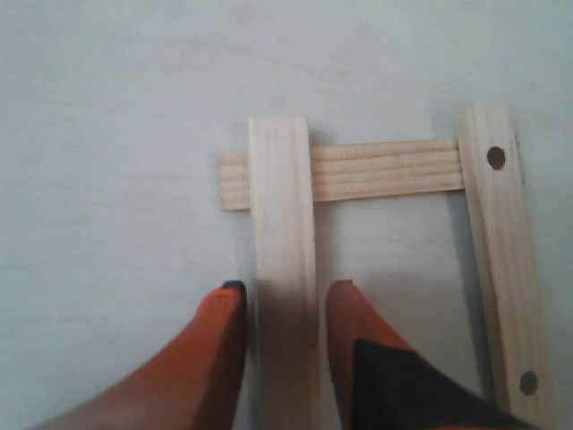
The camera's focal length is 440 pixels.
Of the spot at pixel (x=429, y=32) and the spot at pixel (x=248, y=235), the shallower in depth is the spot at pixel (x=248, y=235).
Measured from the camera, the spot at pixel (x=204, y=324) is 9 centimeters away.
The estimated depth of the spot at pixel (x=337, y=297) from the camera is 11 centimeters.
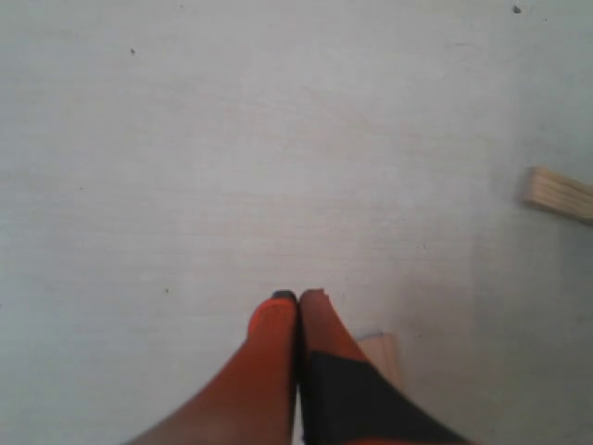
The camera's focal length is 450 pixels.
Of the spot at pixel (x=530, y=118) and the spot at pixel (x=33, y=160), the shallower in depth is the spot at pixel (x=33, y=160).
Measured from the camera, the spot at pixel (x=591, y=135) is 29 centimeters away.
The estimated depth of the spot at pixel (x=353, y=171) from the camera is 24 centimeters.
